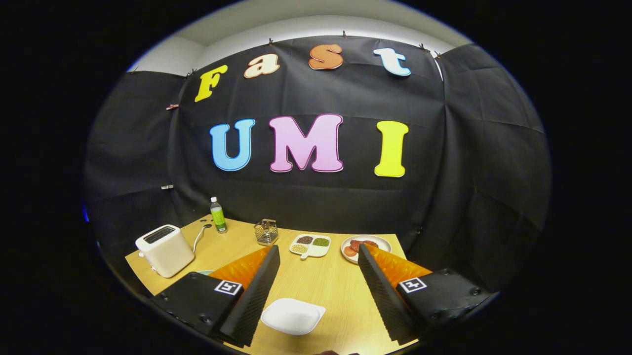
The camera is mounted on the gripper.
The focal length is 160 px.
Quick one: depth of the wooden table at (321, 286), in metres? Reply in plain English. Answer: In camera coordinates, the wooden table at (321, 286) has a depth of 0.392 m.
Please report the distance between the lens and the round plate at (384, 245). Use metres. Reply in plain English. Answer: In camera coordinates, the round plate at (384, 245) has a depth of 0.569 m.
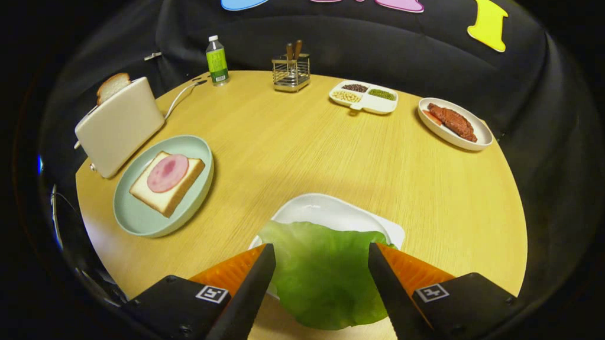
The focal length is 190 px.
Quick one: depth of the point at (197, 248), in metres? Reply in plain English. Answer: In camera coordinates, the point at (197, 248) has a depth of 0.183 m.
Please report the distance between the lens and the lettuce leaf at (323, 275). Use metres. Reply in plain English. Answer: In camera coordinates, the lettuce leaf at (323, 275) has a depth of 0.140 m.
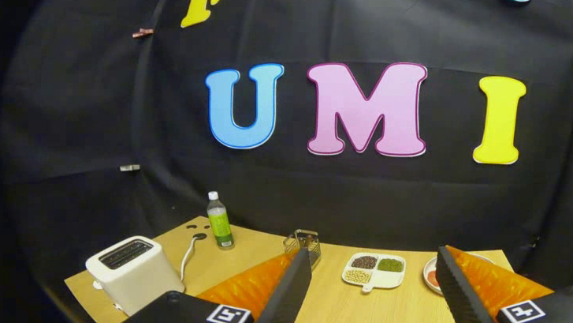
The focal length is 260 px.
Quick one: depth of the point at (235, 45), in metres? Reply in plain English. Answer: In camera coordinates, the point at (235, 45) has a depth of 0.850 m.
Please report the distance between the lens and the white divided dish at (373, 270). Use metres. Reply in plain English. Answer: In camera coordinates, the white divided dish at (373, 270) has a depth of 0.580 m.
